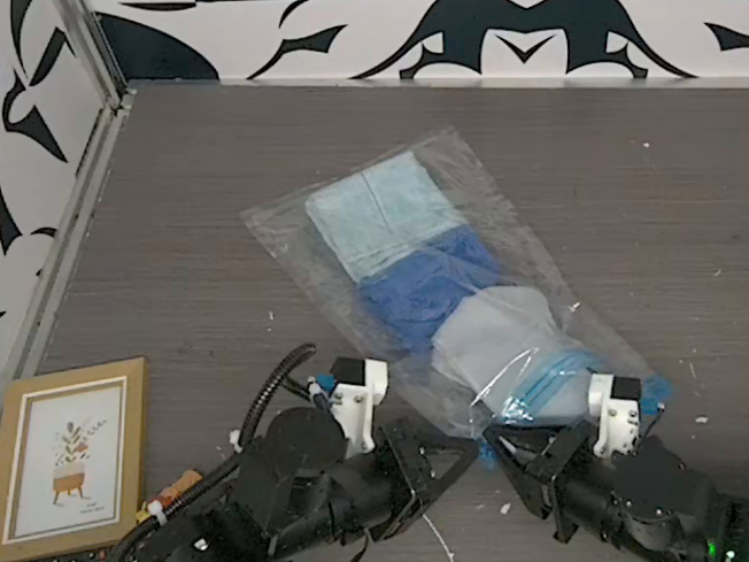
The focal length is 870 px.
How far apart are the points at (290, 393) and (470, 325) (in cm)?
22.9
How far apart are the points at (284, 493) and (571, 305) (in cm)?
45.3
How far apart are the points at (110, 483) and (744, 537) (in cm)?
60.8
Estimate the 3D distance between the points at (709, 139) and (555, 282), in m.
0.33
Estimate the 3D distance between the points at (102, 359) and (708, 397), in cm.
66.0
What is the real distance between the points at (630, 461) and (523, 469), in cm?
12.9
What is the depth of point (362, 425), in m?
0.72
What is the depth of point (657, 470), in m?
0.63
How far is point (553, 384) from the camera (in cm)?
78.8
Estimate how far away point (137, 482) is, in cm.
86.4
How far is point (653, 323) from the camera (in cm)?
99.6
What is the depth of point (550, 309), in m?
0.95
